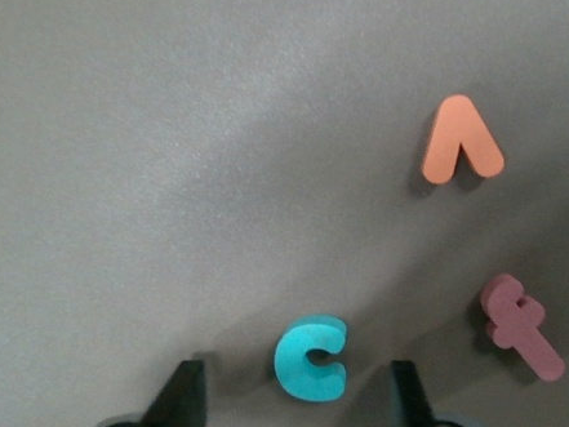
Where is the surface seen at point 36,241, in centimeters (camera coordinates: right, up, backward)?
(-7.8, -0.9, -16.5)

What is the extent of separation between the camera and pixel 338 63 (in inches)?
5.73

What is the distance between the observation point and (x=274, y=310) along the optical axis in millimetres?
158

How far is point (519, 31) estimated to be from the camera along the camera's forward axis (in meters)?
0.137

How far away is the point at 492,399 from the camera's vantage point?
0.499ft

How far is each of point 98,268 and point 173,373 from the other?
0.041m

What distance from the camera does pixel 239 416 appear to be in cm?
16.4

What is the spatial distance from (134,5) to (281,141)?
60 millimetres

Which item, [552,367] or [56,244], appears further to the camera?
[56,244]

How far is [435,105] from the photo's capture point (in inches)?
5.64

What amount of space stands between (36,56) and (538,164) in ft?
0.510

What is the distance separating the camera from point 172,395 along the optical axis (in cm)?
13.9

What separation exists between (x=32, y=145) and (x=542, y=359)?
168mm

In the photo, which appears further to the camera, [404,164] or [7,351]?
[7,351]

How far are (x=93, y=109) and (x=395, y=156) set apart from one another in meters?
0.093

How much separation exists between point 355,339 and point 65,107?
115 millimetres

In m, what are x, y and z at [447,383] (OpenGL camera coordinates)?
(0.051, -0.053, -0.153)

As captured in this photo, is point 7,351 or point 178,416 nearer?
point 178,416

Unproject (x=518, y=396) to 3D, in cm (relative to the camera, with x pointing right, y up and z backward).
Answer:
(7.3, -5.7, -15.1)

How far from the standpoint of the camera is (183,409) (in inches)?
5.57

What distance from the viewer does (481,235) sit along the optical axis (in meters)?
0.146
